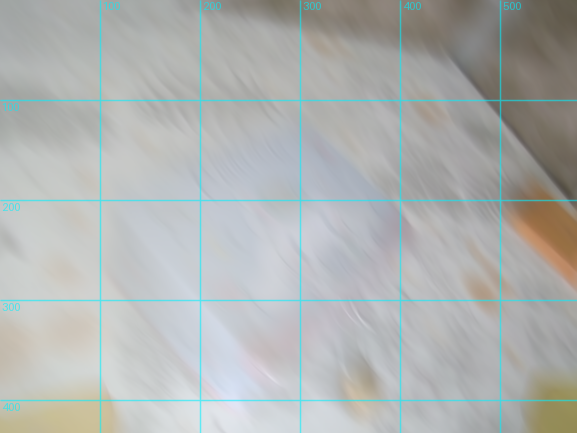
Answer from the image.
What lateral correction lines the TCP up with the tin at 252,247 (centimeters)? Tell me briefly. 3.7 centimetres to the left to line up with the tin at 252,247.
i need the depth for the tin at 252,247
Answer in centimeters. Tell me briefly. That's 23.6 centimetres.
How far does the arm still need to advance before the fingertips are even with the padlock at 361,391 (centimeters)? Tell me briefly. I'd say 14.3 centimetres.
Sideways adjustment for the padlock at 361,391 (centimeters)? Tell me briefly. For the padlock at 361,391: 2.9 centimetres to the right.
